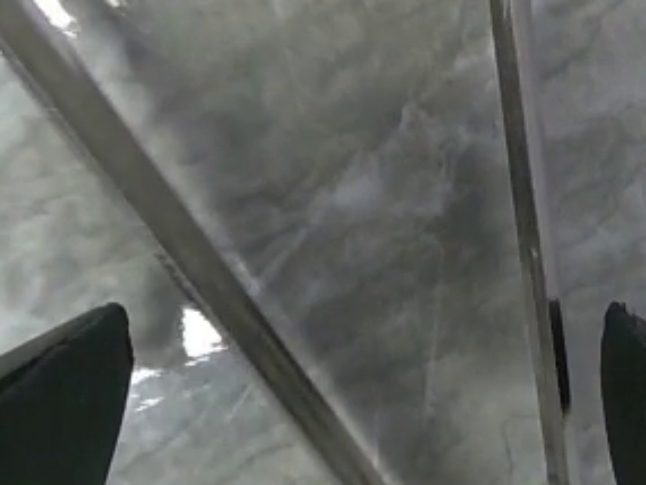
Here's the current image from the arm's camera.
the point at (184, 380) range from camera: 6.6 in.
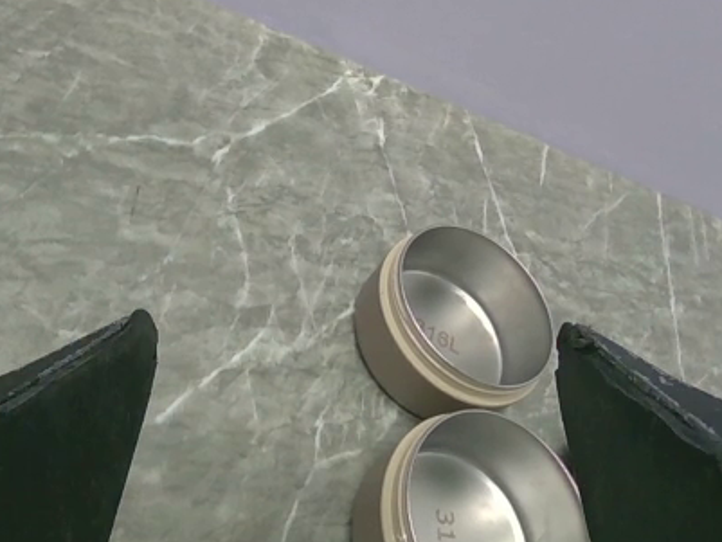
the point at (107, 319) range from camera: 13.9 in.
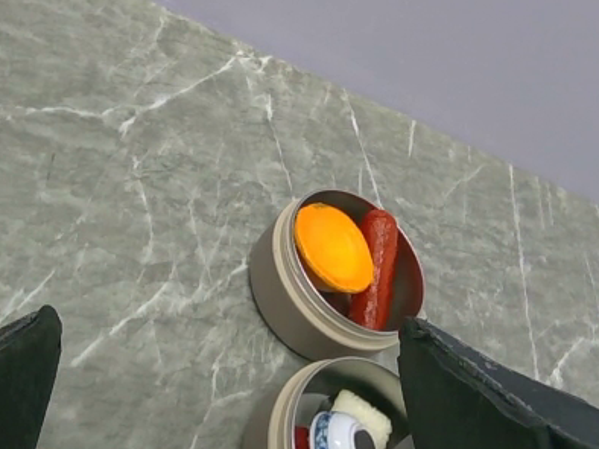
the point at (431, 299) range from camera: 19.8 in.
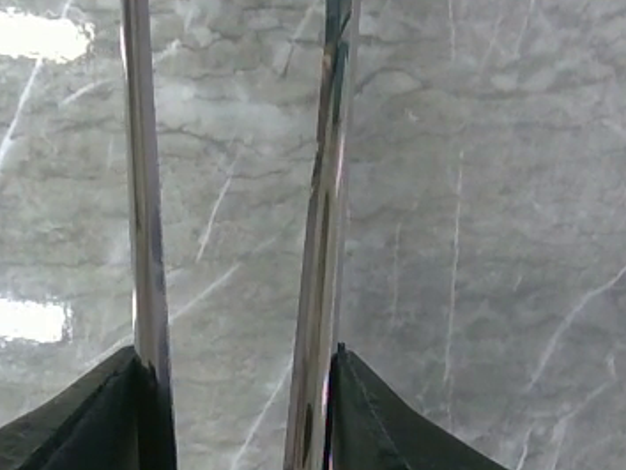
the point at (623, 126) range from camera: 10.7 in.
